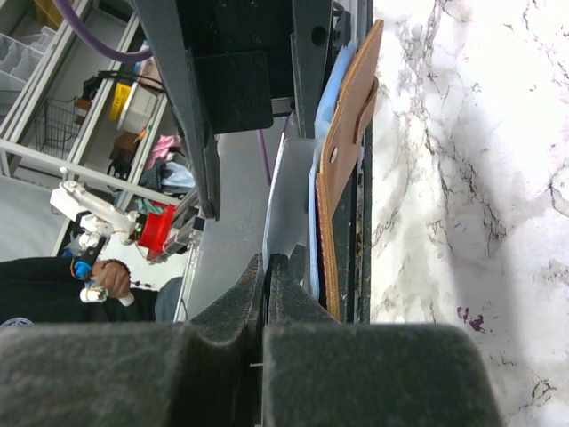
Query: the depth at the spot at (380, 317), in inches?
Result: 11.1 inches
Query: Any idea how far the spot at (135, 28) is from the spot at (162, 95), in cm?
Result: 55.2 centimetres
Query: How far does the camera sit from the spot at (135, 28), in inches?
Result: 92.7 inches
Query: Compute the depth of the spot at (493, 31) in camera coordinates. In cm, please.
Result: 27.3 centimetres
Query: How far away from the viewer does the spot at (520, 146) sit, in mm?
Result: 225 millimetres
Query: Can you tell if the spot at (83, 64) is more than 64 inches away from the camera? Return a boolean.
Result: true
